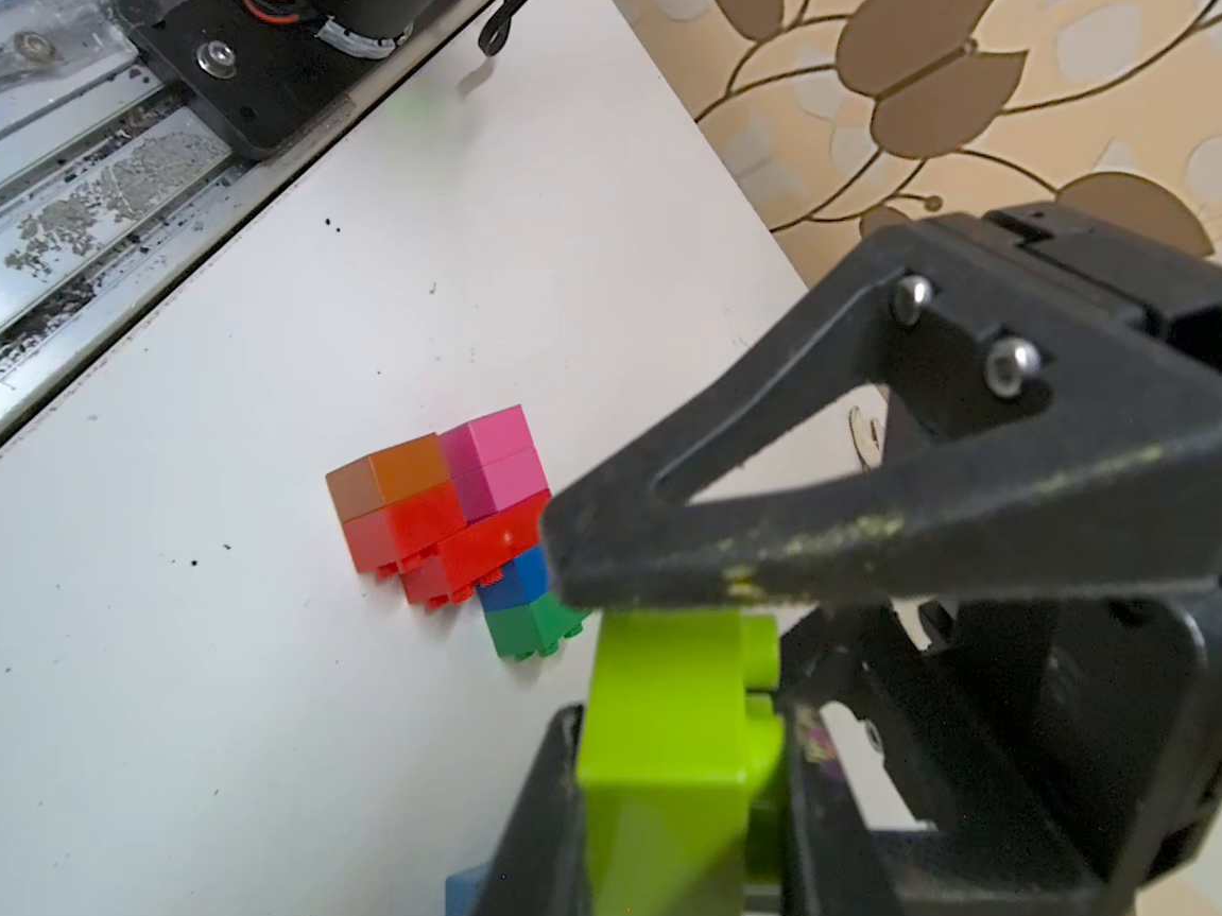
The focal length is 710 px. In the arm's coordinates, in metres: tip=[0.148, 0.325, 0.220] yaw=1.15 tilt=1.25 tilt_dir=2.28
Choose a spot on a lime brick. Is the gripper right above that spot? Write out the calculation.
Lime brick: pixel (668, 783)
Going straight down, the gripper lands at: (108, 798)
Error right in the picture ~ -0.017 m, after correcting for the viewing angle (in raw pixels, the point is right of the landing spot)
Error up in the picture ~ -0.004 m
Picture right, in the arm's axes = (cos(yaw), sin(yaw)) = (cos(1.15), sin(1.15)) = (0.408, 0.913)
Picture up, in the arm's axes = (-sin(yaw), cos(yaw)) = (-0.913, 0.408)
Move = error right * picture right + error up * picture up = -0.017 * (0.408, 0.913) + (-0.004) * (-0.913, 0.408) = (-0.003, -0.017) m
Goal = tip + move = (0.148, 0.325) + (-0.003, -0.017) = (0.145, 0.308) m
Distance to move = sqrt((-0.003)**2 + (-0.017)**2) = 0.017 m
Lined up (within 0.02 m)? 0.017 < 0.02, so yes
